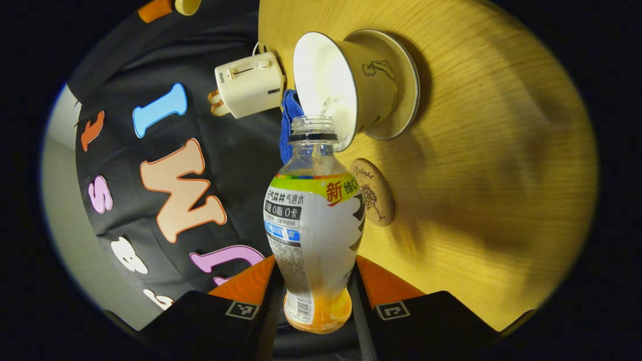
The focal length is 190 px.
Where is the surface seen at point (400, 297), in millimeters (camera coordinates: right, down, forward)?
(39, 65, 69)

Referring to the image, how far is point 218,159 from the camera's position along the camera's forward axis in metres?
0.610

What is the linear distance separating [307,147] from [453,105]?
0.083 meters

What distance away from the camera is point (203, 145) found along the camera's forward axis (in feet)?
1.932

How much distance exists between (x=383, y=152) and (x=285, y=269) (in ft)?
0.422

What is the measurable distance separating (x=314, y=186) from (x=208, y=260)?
74.3 centimetres

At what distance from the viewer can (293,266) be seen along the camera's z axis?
0.294ft

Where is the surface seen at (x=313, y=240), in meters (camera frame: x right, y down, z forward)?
(-0.003, 0.031, 0.082)

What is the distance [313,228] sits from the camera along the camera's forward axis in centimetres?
8.1

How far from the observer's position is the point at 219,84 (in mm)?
341

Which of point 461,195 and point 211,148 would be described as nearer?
point 461,195

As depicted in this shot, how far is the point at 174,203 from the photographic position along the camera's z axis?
54.6 cm

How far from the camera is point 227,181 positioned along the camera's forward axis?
0.613 metres

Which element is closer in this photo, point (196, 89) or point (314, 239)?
point (314, 239)

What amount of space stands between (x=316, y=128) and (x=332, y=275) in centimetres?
9.0

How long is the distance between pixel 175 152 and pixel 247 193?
35.0 centimetres

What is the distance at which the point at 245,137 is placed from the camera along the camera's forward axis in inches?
24.95

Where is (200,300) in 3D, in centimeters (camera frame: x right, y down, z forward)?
(-5.5, 6.3, 5.6)

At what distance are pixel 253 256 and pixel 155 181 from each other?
51.7 cm

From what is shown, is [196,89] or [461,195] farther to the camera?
[196,89]

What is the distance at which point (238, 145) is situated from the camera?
2.065 ft
